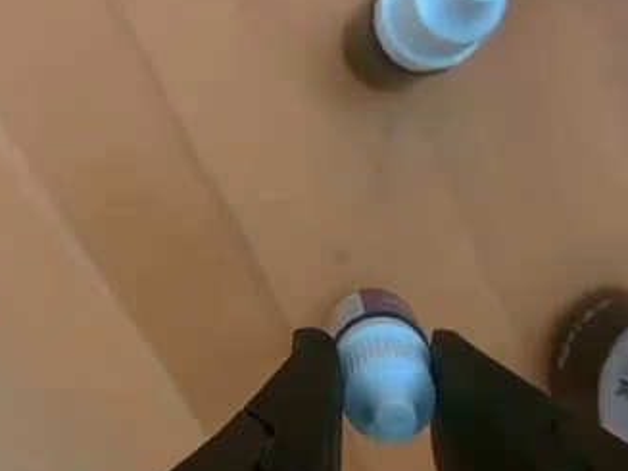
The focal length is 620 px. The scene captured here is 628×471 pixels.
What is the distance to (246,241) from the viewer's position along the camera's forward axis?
132 mm

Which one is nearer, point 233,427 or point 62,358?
point 233,427

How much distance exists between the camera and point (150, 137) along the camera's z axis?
0.127m

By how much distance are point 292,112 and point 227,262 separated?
0.034 m

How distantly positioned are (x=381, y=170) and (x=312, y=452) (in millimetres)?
81

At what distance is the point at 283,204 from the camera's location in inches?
5.22

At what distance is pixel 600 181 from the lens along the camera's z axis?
0.466 feet

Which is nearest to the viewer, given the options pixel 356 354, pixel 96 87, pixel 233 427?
pixel 233 427

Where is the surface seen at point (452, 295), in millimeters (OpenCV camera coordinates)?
(31, 14, 140)

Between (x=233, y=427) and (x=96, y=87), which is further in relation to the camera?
(x=96, y=87)

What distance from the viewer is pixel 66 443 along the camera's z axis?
0.431 ft

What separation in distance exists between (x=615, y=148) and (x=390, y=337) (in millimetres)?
80

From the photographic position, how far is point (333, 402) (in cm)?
7.8

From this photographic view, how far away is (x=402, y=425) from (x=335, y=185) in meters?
0.060

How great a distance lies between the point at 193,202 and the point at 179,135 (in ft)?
0.046

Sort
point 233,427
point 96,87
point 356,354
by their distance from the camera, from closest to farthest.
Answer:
point 233,427
point 356,354
point 96,87

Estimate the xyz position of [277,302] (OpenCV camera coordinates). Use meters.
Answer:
(-0.008, 0.015, 0.135)

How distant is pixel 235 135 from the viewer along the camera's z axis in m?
0.130

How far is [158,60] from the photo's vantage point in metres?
0.126

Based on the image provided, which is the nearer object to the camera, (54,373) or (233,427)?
(233,427)

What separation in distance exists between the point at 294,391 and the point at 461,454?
24 mm

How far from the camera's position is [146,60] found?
12.6cm

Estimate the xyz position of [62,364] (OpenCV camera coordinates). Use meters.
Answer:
(-0.052, 0.027, 0.130)
